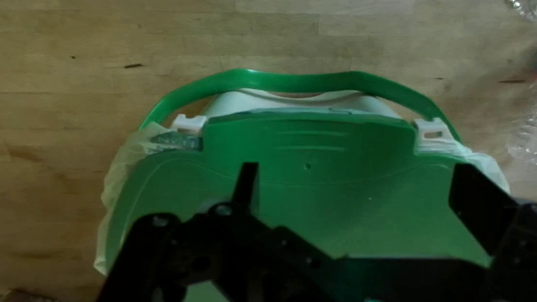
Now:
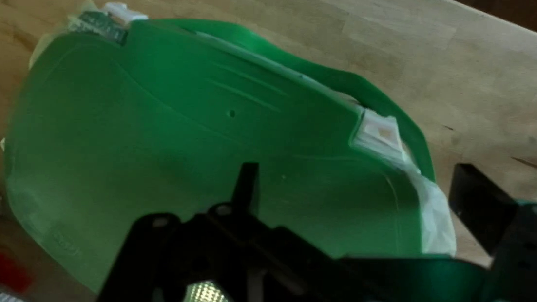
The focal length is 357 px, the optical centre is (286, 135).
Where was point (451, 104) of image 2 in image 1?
[434, 58]
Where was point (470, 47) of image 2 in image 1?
[433, 4]
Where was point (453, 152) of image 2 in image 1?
[449, 96]
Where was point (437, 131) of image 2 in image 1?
[430, 84]
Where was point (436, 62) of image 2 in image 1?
[409, 28]
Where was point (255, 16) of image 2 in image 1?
[235, 49]
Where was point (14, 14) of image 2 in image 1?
[2, 134]
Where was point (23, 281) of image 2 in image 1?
out of view
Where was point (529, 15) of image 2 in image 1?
out of view
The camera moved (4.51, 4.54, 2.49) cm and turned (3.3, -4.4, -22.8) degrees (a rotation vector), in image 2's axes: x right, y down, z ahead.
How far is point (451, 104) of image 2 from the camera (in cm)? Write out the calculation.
Match in image 1: (434, 58)
Lens distortion: small
Without the rotation = (434, 58) rotated by (-3.3, 4.4, 22.8) degrees = (481, 147)
Shift in y = 147 - 104 = 43 px
Pixels from centre = 147 - 135 = 12 px
Depth = (focal length · move down - pixels from centre · move ahead) / shift = (357 · 4.54 - 12 · 2.49) / 43 = (1620.78 - 29.88) / 43 = 1590.9 / 43 = 37.0 cm
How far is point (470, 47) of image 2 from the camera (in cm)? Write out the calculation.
Match in image 1: (433, 4)
Lens distortion: small
Without the rotation = (433, 4) rotated by (-3.3, 4.4, 22.8) degrees = (500, 95)
Shift in y = 95 - 47 = 48 px
Pixels from centre = 95 - 135 = -40 px
Depth = (focal length · move down - pixels from centre · move ahead) / shift = (357 · 4.54 - (-40) · 2.49) / 48 = (1620.78 - (-99.6)) / 48 = 1720.38 / 48 = 35.8 cm
